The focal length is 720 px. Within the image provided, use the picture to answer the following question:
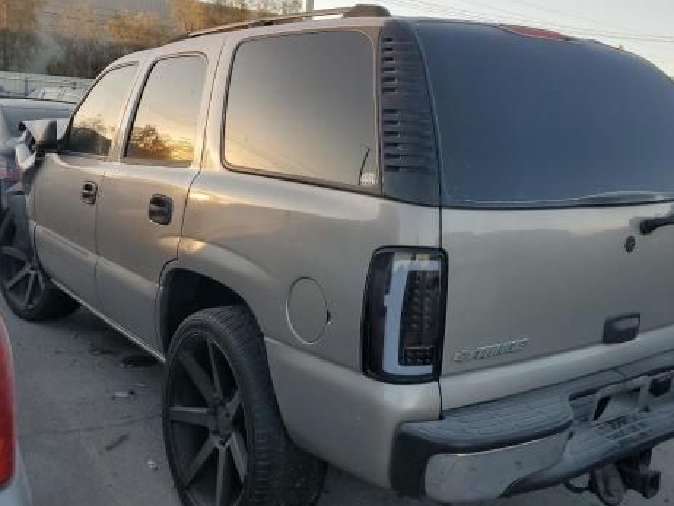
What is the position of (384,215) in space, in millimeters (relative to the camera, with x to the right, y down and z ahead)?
(136, -109, 2071)

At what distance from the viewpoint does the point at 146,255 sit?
330 centimetres

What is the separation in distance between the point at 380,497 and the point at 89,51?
187 feet

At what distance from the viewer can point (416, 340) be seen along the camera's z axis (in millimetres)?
2049

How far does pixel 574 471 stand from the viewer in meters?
2.31

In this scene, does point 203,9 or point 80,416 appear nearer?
point 80,416

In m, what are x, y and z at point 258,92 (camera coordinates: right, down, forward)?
(-0.30, -0.62, 2.80)

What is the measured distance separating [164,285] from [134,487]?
871 mm

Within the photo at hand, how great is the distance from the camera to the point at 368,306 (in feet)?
6.75

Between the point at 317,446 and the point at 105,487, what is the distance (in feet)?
4.30

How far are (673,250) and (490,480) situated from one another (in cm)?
118

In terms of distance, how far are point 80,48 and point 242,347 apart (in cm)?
5746

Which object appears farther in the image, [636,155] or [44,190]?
[44,190]

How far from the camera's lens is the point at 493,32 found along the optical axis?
250cm

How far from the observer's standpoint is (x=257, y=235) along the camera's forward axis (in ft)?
8.30

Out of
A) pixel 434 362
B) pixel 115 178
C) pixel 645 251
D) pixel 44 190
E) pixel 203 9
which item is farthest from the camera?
pixel 203 9

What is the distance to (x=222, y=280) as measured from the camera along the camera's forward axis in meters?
2.71

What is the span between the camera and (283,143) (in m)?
2.59

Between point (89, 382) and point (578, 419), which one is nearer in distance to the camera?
point (578, 419)

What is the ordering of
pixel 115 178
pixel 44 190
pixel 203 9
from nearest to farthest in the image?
1. pixel 115 178
2. pixel 44 190
3. pixel 203 9

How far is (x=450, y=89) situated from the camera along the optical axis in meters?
2.22

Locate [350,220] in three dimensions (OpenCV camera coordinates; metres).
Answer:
(0.04, -0.10, 2.16)

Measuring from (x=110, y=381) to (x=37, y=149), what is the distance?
1.55 meters
